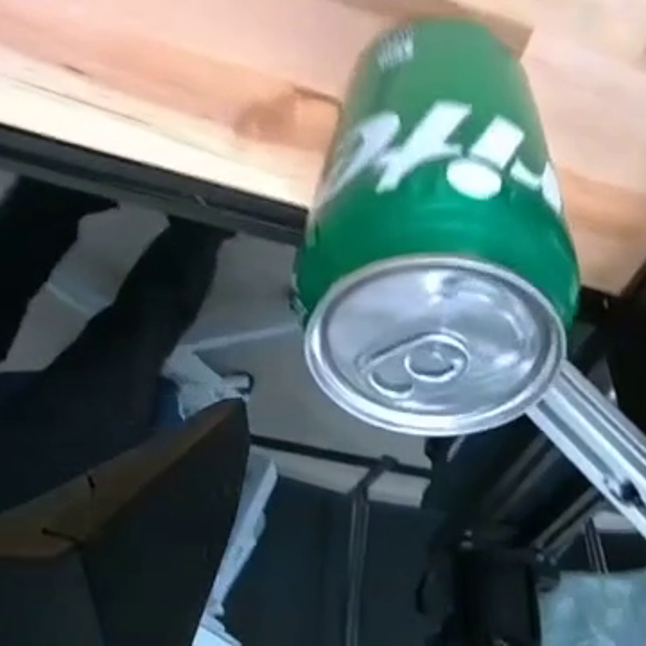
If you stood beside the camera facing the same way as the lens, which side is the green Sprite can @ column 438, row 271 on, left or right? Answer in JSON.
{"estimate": "right"}
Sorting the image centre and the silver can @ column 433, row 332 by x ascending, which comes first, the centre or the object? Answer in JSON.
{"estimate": "the centre"}
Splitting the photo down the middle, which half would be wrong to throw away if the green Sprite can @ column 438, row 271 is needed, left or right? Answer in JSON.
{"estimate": "right"}
